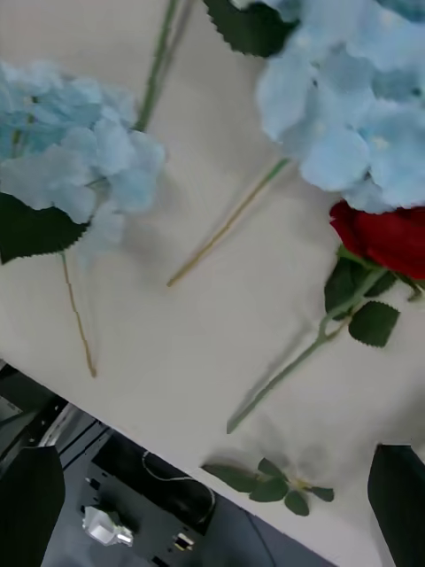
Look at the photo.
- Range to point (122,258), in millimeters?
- 336 mm.
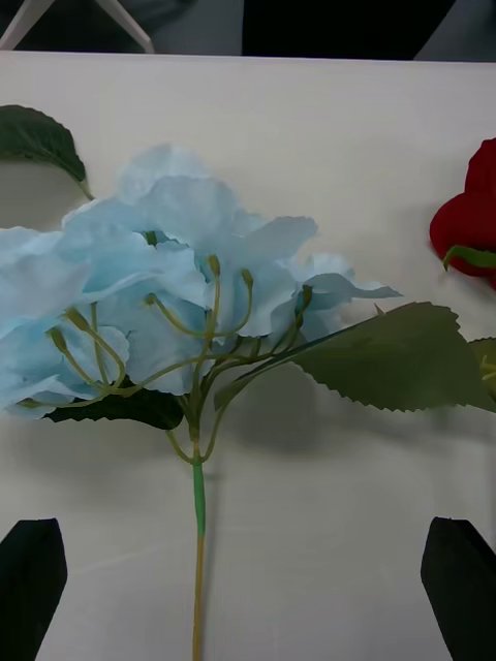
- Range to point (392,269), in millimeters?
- 230 mm.
